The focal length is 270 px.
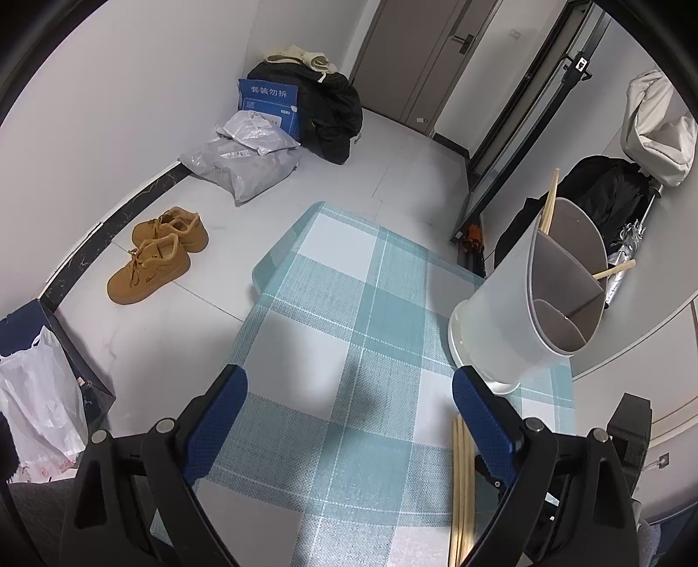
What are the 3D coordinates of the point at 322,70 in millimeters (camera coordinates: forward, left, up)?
(841, 114, 968)

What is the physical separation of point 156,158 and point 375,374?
982 mm

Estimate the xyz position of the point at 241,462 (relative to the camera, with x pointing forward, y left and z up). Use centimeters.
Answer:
(14.6, 7.2, -11.1)

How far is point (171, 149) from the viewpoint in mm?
702

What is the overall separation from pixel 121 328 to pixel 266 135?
856 mm

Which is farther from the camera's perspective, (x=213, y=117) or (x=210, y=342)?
(x=213, y=117)

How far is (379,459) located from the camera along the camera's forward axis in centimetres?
17.8

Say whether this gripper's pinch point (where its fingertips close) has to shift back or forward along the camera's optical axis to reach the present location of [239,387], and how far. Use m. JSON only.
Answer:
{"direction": "back", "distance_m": 0.030}

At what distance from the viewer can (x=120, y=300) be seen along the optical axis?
51.4cm

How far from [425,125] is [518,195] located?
1.539 meters

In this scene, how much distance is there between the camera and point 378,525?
0.145 meters

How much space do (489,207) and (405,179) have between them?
474 millimetres

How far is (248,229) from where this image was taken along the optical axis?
0.808m

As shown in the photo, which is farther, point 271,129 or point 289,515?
point 271,129

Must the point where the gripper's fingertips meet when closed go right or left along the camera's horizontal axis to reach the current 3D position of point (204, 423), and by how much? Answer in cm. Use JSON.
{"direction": "left", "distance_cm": 4.6}

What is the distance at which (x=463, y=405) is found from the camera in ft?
0.309

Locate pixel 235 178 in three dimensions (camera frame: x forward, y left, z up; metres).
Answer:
(0.778, 0.379, 0.398)

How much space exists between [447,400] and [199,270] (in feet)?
2.303

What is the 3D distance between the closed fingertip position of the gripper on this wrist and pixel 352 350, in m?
0.094

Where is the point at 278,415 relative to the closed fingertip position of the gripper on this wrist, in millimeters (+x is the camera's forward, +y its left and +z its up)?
(43, 50, -49)

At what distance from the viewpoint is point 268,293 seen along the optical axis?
225mm

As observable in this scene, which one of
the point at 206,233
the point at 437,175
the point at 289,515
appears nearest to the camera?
the point at 289,515

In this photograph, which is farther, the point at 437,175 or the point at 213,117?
the point at 437,175

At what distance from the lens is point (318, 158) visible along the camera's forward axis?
1.183 metres

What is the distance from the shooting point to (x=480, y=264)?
1.001 metres

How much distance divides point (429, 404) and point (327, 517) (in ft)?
0.427

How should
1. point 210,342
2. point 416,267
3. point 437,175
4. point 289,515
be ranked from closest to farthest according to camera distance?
point 289,515
point 416,267
point 210,342
point 437,175
